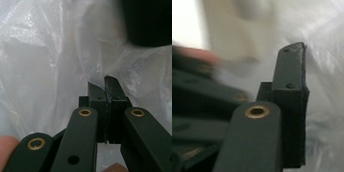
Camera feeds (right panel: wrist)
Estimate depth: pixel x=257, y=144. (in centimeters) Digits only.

6.3

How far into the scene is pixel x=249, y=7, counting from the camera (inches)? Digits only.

5.9

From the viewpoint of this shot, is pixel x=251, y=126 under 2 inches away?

no

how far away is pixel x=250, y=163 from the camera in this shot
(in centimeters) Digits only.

5.8

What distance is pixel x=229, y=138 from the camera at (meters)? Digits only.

0.066

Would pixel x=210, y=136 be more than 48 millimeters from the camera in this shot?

yes

